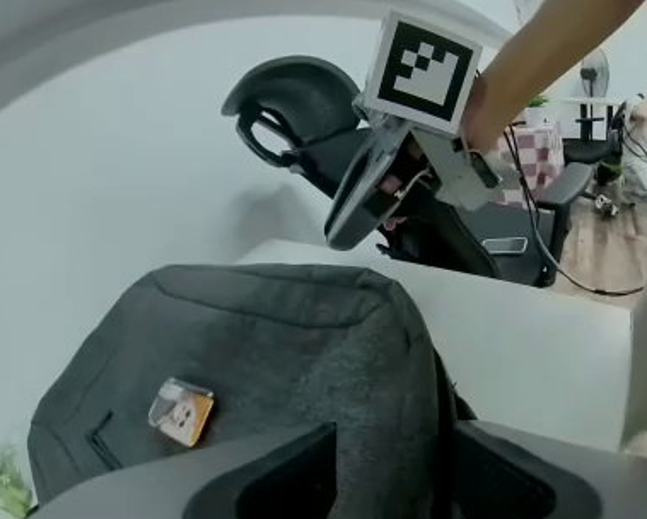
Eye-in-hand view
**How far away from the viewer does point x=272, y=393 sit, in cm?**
16.7 centimeters

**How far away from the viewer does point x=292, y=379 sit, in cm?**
16.7 centimeters

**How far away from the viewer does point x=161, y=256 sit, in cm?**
61.1 centimeters

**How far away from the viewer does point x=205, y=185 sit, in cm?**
66.3 centimeters

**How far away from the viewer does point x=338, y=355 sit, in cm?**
15.8 centimeters

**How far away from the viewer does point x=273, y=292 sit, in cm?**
22.6 centimeters

